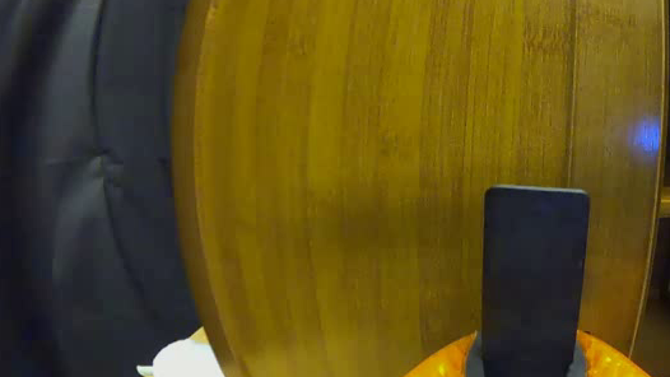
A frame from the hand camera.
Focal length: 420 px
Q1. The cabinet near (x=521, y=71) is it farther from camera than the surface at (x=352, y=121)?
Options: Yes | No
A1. No

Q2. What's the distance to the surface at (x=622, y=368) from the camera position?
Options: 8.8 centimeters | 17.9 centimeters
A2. 8.8 centimeters

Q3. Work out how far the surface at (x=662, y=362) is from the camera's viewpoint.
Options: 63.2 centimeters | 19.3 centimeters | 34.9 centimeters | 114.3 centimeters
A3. 34.9 centimeters

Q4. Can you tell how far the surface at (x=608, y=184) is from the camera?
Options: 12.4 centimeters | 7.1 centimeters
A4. 12.4 centimeters

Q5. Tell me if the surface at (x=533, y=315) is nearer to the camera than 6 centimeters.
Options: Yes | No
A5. No

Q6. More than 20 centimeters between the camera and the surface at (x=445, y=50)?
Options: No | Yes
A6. No

